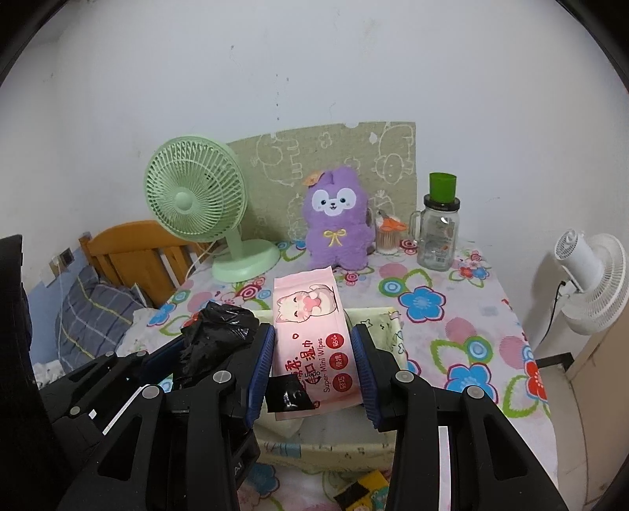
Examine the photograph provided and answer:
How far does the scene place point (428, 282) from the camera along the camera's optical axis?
419 millimetres

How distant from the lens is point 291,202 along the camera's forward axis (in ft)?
1.931

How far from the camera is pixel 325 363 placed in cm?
10.4

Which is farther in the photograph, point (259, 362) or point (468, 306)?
point (468, 306)

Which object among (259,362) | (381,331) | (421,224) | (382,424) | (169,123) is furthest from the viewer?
(169,123)

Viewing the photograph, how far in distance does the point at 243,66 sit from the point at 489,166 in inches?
24.49

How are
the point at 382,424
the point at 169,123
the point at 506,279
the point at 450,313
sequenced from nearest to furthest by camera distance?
the point at 382,424 → the point at 450,313 → the point at 169,123 → the point at 506,279

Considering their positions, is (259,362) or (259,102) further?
(259,102)

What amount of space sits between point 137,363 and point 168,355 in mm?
24

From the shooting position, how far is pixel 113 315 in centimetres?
70.7

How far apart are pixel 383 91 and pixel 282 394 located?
550 mm

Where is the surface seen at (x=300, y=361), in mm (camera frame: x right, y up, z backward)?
(-5, -42, -106)

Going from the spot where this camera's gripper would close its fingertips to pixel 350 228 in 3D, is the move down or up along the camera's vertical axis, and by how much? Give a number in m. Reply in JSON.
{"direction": "up", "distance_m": 0.115}

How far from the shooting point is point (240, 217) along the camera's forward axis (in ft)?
1.401

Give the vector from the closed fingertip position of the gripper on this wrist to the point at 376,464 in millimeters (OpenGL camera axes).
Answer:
(53, -129, -22)

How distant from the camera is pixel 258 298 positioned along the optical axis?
0.457 meters

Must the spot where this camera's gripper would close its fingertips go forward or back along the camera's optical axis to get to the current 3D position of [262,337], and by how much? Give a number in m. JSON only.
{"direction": "back", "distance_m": 0.024}

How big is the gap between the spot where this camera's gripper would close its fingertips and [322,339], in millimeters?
17

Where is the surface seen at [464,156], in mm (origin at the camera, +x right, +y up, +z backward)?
(346, 256, -426)

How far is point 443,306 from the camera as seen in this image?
0.362 meters

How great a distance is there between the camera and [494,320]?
1.010 feet

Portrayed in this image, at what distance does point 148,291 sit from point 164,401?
1.070m

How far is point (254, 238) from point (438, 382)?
57.4cm

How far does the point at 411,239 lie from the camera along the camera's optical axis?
551 millimetres

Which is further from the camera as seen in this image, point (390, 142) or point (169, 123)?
point (169, 123)

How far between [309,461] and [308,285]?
5.66 inches

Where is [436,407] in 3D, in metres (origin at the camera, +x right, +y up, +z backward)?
(0.038, -0.043, -0.059)
